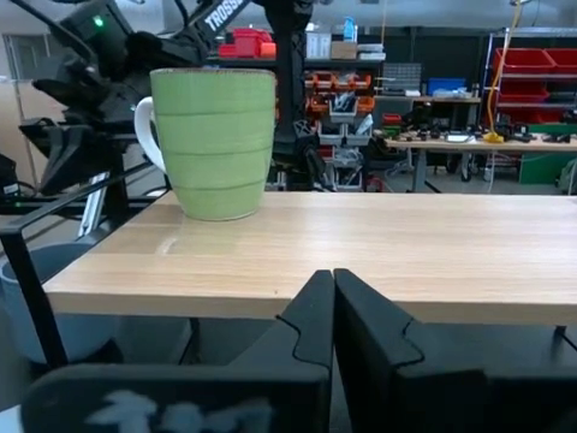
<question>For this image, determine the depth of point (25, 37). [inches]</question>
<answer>143.7</answer>
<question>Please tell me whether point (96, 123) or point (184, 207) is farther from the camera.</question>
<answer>point (96, 123)</answer>
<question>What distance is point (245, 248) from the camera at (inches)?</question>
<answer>9.8</answer>
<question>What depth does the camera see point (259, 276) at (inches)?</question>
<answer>8.4</answer>
